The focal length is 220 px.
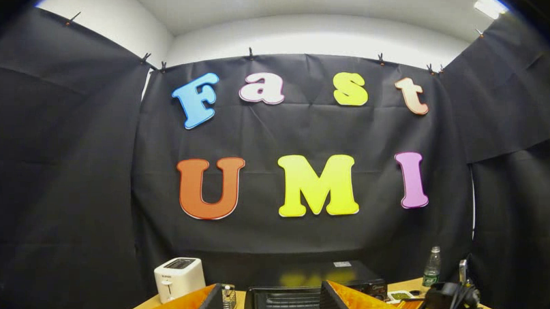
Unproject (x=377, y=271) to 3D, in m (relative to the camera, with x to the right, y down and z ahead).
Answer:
(0.452, 0.550, 0.727)

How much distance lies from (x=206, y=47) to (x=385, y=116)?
4.683 ft

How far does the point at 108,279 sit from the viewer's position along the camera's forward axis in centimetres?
54.8

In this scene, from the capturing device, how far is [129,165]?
845 millimetres

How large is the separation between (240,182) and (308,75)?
716 mm

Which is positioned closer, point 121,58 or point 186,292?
point 186,292

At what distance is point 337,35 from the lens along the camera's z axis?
4.260 ft

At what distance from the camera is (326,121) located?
994mm

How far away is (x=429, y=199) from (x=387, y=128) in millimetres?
432

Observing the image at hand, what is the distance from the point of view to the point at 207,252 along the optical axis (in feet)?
2.515

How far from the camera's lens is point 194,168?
35.97 inches

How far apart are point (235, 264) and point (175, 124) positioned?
0.802 meters

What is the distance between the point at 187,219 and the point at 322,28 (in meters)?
1.689

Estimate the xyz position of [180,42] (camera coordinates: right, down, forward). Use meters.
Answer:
(-0.826, -1.197, 1.590)

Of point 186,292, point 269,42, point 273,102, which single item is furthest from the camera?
point 269,42

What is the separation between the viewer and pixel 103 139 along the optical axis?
0.720 meters

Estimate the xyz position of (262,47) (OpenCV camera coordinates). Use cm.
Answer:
(-8.1, -81.6, 128.0)

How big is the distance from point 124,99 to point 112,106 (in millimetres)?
91

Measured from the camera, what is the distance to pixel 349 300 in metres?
0.095

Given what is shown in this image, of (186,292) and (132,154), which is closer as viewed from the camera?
(186,292)

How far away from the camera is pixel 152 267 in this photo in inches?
30.12

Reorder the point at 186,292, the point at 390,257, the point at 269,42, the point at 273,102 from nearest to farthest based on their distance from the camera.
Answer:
1. the point at 186,292
2. the point at 390,257
3. the point at 273,102
4. the point at 269,42

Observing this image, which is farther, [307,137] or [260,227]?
[307,137]
